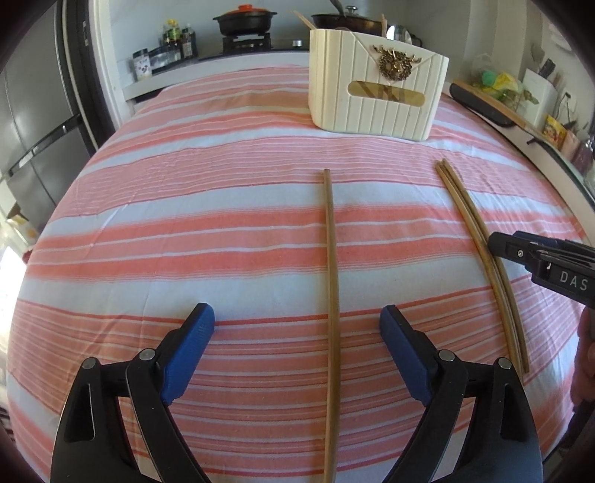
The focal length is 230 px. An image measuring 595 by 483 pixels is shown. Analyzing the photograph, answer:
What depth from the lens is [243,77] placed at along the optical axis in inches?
17.38

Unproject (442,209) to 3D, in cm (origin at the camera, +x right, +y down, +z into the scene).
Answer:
(12.6, -3.1, 16.6)

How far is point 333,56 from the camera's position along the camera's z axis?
6.73 inches

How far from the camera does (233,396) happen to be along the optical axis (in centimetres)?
8.8

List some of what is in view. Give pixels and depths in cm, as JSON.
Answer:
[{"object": "single wooden chopstick", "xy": [330, 279], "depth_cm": 12.8}, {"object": "striped tablecloth", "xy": [185, 207], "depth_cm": 16.2}]

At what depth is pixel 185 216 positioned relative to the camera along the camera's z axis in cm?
15.7

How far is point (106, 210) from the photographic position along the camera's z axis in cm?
16.4

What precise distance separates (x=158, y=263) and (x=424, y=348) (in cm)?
15.4

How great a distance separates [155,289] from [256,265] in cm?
6.6

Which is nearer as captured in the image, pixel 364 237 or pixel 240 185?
pixel 364 237

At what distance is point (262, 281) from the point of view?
0.415 ft

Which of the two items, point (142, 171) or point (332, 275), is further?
point (142, 171)

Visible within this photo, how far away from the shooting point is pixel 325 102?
217 mm

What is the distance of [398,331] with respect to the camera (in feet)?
0.288

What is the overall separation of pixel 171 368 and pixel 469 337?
15.3 cm

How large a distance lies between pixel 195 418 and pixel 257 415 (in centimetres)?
3.1

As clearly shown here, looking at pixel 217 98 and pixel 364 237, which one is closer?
pixel 364 237

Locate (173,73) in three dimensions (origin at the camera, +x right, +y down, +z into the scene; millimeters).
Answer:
(-362, -510, 462)
